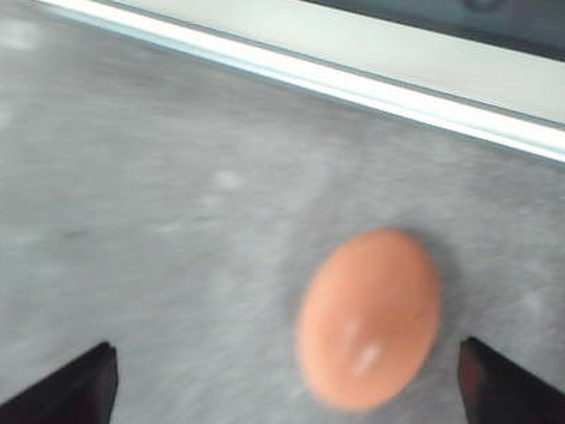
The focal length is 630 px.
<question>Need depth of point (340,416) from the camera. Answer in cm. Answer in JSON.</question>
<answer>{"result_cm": 21.7}</answer>
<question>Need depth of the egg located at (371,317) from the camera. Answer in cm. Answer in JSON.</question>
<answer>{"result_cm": 19.0}</answer>
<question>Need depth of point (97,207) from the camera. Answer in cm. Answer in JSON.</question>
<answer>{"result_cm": 26.8}</answer>
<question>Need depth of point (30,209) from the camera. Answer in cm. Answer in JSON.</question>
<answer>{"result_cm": 27.5}</answer>
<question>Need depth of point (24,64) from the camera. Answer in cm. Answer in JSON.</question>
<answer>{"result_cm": 30.7}</answer>
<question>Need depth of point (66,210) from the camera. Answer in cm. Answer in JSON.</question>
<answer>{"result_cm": 27.1}</answer>
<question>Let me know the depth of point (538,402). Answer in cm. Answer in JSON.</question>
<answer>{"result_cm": 9.4}</answer>
